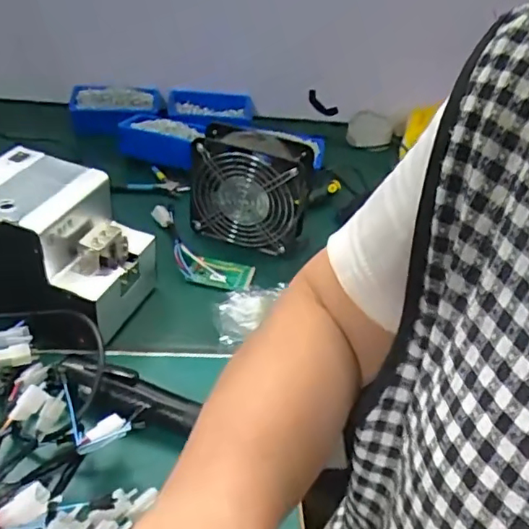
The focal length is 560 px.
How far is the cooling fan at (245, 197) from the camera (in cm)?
75.9
